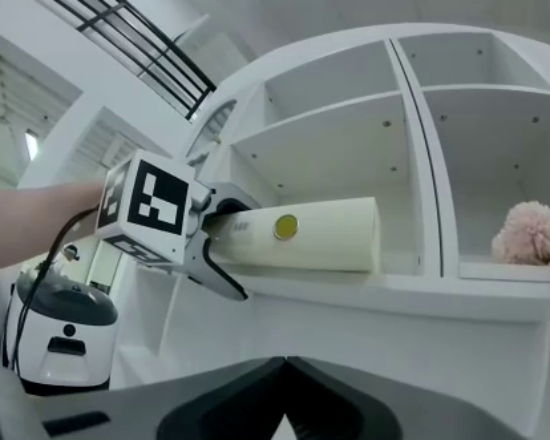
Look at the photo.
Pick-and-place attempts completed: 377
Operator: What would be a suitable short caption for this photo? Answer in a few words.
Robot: Gripper holding a cream-coloured object by white shelves
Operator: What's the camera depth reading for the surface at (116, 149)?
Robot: 208.3 centimeters
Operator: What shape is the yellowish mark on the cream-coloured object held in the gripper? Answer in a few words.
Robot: Round, like a circle
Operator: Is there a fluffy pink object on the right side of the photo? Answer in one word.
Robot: Yes
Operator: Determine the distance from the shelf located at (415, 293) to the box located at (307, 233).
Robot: 12.1 centimeters
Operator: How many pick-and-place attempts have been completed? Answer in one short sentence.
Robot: 377 pick-and-place attempts have been completed.
